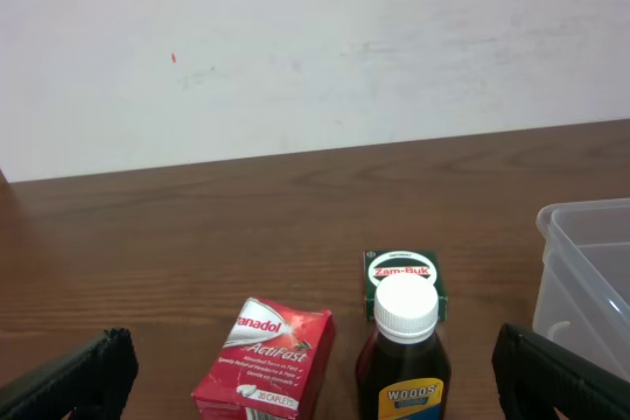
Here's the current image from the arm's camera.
Operator: To end up at the red Panadol box at 259,385, should the green Zam-Buk box at 386,263 be nudged left or right?
Robot: Left
Operator: Is the white cap at 407,292 broader than 0.01 m?
Robot: Yes
Operator: Does the white cap at 407,292 appear to the left or to the right of the red Panadol box at 259,385 in the frame?
Robot: Right
Operator: in terms of distance from the camera, is the green Zam-Buk box at 386,263 farther or closer than the white cap at 407,292?
Robot: Farther
